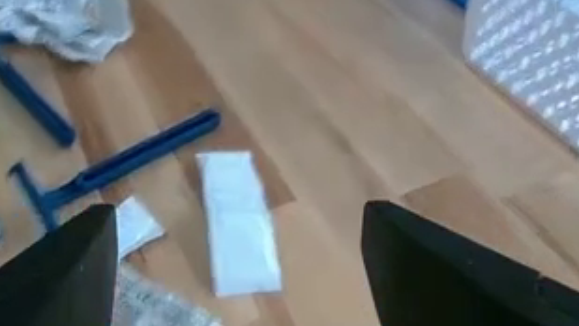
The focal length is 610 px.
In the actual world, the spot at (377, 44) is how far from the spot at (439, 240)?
31.5 centimetres

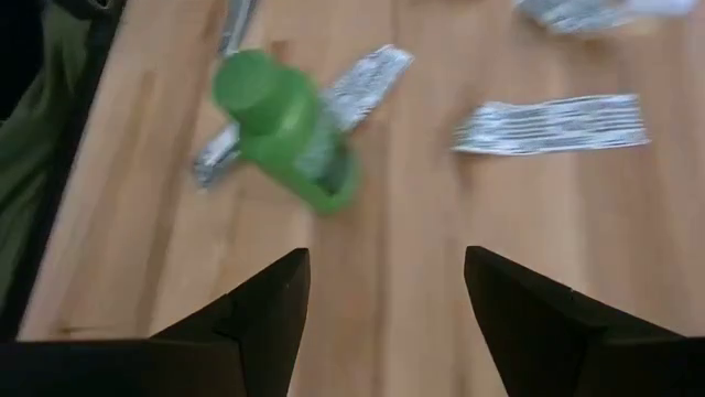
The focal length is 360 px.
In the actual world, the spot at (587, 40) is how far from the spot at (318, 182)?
16.4 centimetres

